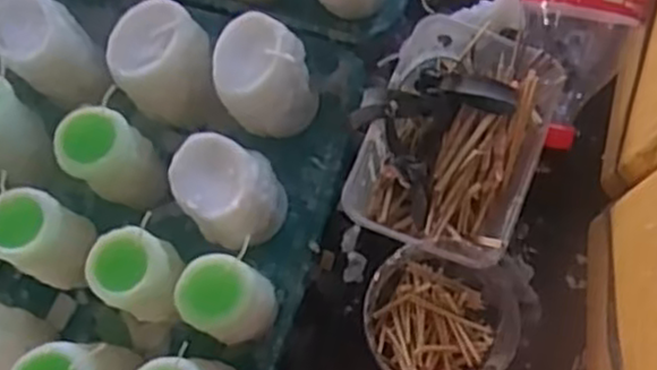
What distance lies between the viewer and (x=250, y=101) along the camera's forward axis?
0.587m

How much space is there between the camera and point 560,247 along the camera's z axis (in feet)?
1.985

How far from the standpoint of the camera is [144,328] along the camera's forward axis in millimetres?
650

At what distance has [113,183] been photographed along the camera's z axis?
609 mm

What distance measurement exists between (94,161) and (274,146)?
0.520 feet

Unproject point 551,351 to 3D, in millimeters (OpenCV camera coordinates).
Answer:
(167, 126, 582)

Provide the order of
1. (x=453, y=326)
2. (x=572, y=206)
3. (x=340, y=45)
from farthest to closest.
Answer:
(x=340, y=45) → (x=572, y=206) → (x=453, y=326)

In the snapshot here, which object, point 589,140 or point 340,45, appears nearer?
point 589,140

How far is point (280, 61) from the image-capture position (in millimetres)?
589

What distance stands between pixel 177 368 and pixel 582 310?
299mm

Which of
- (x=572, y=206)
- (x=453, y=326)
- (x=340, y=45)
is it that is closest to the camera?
(x=453, y=326)

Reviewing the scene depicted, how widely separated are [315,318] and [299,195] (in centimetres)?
10.3

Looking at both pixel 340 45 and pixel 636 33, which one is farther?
pixel 340 45

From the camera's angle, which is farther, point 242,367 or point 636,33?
point 242,367

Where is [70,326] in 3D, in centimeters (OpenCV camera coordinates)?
(-20.1, 11.1, 65.6)

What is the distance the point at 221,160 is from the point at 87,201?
0.176 m

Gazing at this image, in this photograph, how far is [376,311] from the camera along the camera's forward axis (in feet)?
1.885

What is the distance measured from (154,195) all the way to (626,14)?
1.298ft

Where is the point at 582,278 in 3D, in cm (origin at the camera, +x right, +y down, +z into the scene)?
(19.8, 7.4, 59.7)

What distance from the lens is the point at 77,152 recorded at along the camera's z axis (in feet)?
1.879

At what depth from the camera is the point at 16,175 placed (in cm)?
65.3

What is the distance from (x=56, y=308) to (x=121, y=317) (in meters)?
0.053

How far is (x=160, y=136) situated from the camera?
68.3cm
